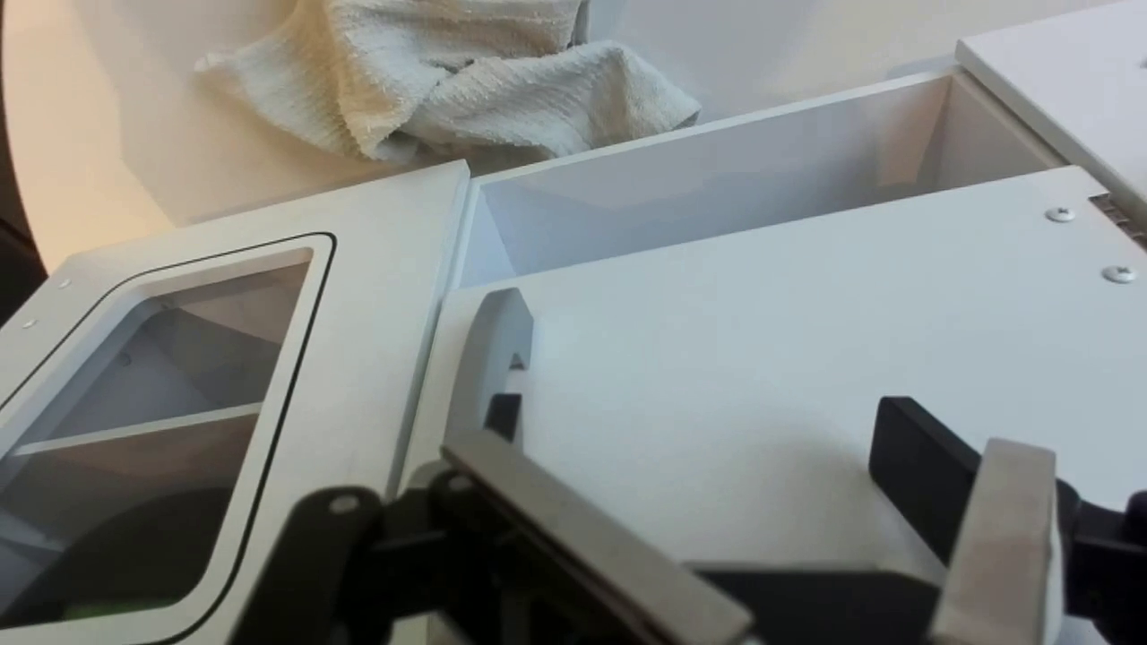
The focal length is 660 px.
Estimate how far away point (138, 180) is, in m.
0.426
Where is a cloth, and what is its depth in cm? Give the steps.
Position in the image: (448, 81)
Edge pixels: (210, 81), (668, 81)
Size in the image = 668 − 210 = 458 px
Real size ≈ 25.2 cm
Distance = focal length × real size / size in the image = 660 × 25.2 / 458 = 36.3 cm
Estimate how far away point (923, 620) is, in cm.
8.4
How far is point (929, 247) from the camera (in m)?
0.222
